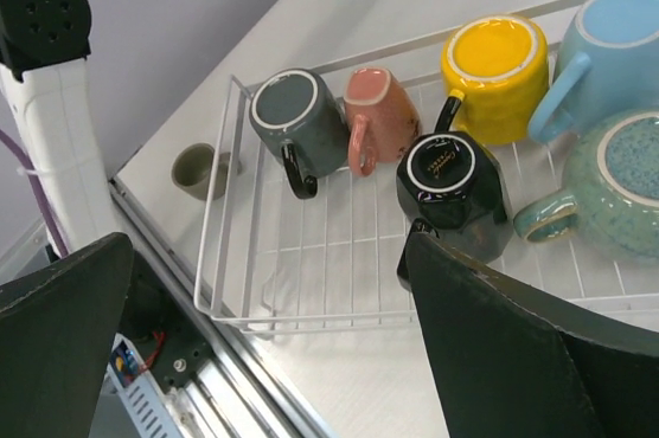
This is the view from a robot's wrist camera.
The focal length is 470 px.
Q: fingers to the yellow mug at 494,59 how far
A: 0.312m.
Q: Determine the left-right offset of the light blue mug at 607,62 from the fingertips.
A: Right by 0.239m.
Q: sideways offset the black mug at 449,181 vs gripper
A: Right by 0.121m.
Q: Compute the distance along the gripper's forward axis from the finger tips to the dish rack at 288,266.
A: 0.177m.
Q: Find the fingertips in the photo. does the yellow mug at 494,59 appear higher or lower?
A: Higher.
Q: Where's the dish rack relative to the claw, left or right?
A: Right.
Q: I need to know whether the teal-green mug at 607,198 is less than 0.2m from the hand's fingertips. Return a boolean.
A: False
